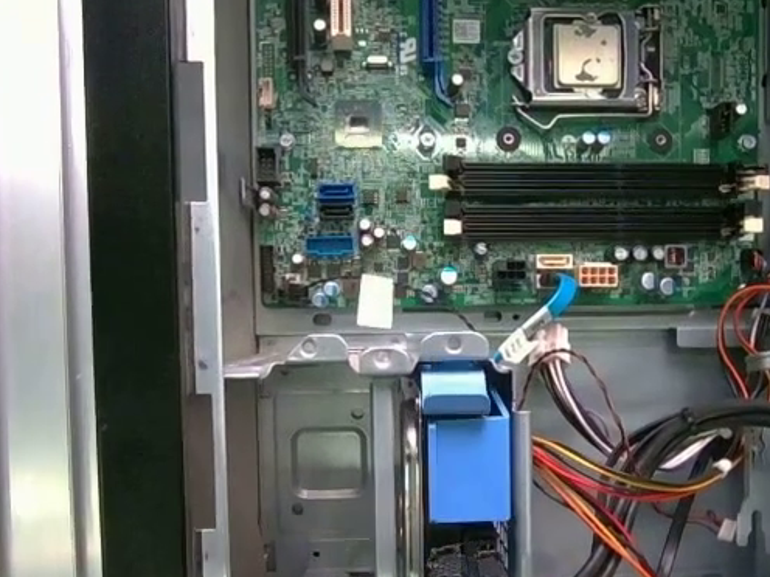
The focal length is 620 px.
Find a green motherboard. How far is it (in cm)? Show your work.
Location: (475, 132)
Edge pixels: (258, 138), (756, 138)
Size in pixels = 756 - 258 = 498 px
True size: about 24.1 cm
Depth = focal length * true size / size in pixels = 620 * 24.1 / 498 = 30.0 cm
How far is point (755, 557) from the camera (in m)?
0.311
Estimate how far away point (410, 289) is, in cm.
29.2
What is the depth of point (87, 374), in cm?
30.6
